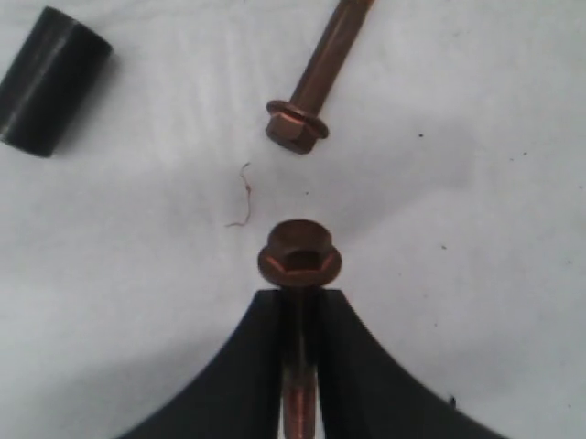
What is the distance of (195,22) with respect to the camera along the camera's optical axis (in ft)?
0.443

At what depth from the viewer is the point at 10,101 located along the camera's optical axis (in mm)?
112

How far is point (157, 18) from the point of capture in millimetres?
132

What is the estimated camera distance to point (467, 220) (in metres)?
0.169

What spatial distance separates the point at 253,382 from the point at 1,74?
0.109 m

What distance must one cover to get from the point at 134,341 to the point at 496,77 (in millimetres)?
153

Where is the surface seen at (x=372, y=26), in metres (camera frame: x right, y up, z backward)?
(0.026, 0.057, -0.149)

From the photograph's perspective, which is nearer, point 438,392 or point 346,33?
point 346,33

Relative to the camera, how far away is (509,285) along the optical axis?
0.178m

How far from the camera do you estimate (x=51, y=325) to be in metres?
0.136

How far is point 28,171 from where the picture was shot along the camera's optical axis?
0.424 ft

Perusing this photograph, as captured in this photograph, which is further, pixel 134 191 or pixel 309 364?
pixel 134 191

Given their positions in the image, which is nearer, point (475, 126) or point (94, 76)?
point (94, 76)

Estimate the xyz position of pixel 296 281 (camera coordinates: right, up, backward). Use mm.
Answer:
(1, -18, -101)

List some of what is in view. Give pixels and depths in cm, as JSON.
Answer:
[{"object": "loose black sleeve", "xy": [49, 80], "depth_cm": 11.3}, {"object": "copper bolt", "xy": [300, 261], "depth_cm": 10.2}]

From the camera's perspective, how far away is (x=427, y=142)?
0.525 feet

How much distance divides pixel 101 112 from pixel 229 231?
0.170 feet

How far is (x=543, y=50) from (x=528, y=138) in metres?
0.032
